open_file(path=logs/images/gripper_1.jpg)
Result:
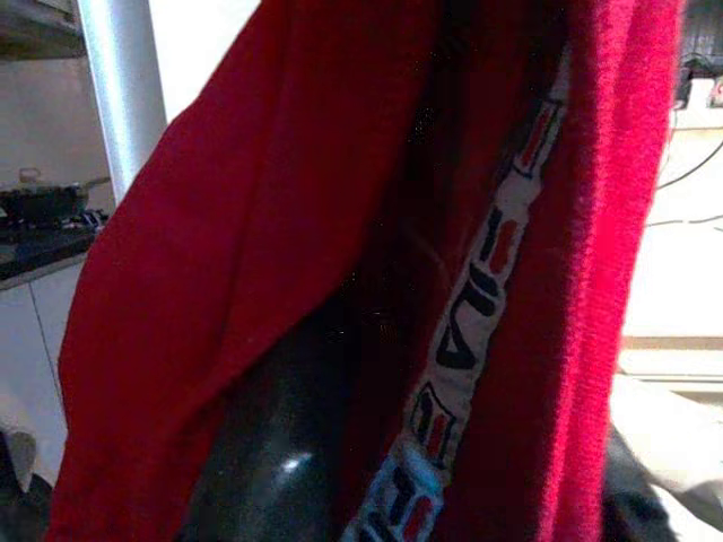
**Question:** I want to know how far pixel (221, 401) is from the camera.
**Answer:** 6.8 centimetres.

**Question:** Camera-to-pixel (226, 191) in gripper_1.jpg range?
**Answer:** Around 7.8 centimetres.

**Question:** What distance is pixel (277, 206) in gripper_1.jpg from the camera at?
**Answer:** Roughly 6.4 centimetres from the viewpoint.

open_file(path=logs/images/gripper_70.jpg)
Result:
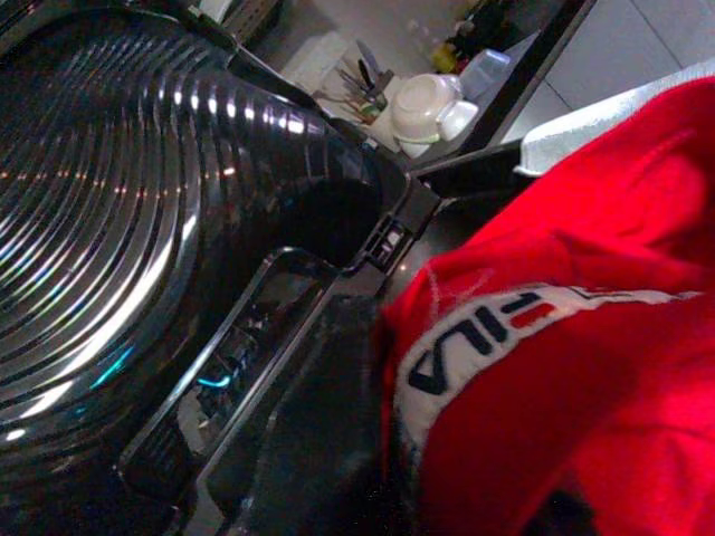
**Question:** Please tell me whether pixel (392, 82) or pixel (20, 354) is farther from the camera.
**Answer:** That's pixel (392, 82).

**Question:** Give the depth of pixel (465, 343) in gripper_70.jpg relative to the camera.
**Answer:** Depth: 6.7 centimetres.

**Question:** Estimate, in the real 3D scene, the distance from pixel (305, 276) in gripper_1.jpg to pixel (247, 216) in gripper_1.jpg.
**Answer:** I get 1.7 centimetres.

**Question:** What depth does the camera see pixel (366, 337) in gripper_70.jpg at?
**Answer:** That's 6.7 centimetres.

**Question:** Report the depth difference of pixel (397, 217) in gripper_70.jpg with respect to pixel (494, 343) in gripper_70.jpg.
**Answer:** 32.7 centimetres farther.

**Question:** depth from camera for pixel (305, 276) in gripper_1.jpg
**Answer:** The depth is 6.3 centimetres.

